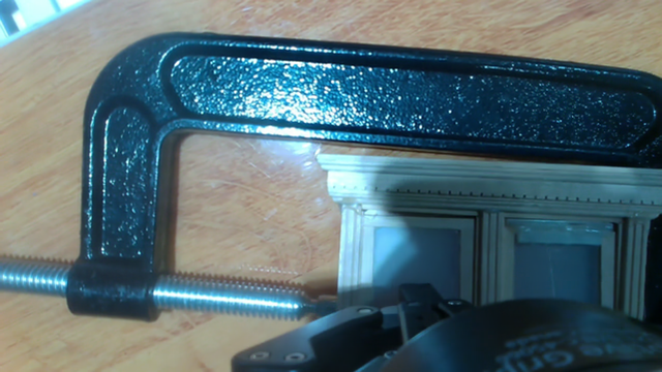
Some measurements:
- point (495,85) depth from viewpoint: 21 cm.
- point (129,223) → point (49,78) length: 8 cm.
- point (137,84) depth: 21 cm.
- est. distance point (231,291) to point (495,85): 16 cm.
- point (49,78) range from camera: 23 cm.
